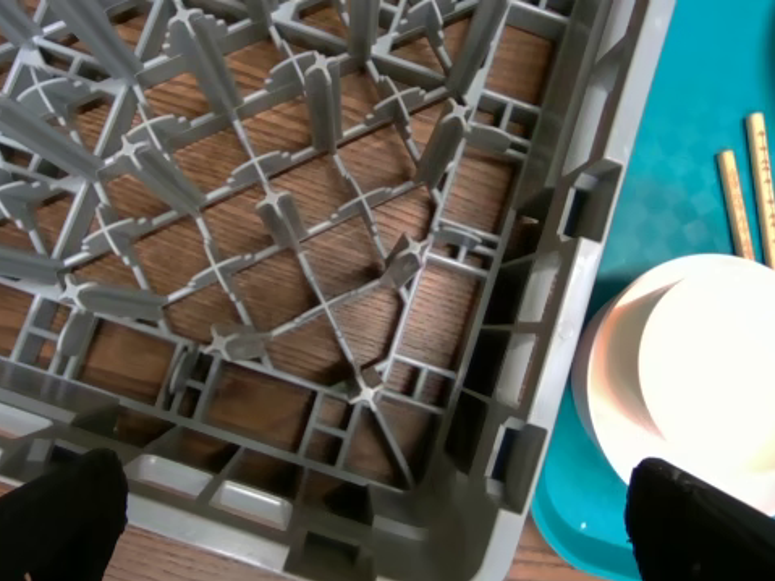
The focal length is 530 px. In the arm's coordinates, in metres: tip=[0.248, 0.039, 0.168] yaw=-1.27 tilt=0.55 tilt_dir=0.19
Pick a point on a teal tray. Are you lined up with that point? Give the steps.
Teal tray: pixel (720, 81)
Going straight down, the gripper lands at: (352, 393)
Offset right in the image ≈ 0.202 m
Offset up in the image ≈ 0.173 m
Image right, in the arm's axes = (cos(yaw), sin(yaw)) = (cos(-1.27), sin(-1.27)) = (0.296, -0.955)
Image up, in the arm's axes = (-sin(yaw), cos(yaw)) = (0.955, 0.296)
Move = offset right × image right + offset up × image up = 0.202 × (0.296, -0.955) + 0.173 × (0.955, 0.296) = (0.225, -0.142) m
Goal = tip + move = (0.248, 0.039) + (0.225, -0.142) = (0.473, -0.103) m
Distance to move = √(0.225² + (-0.142)²) = 0.266 m
Lined up (within 0.02 m)? 0.266 ≥ 0.02, so no
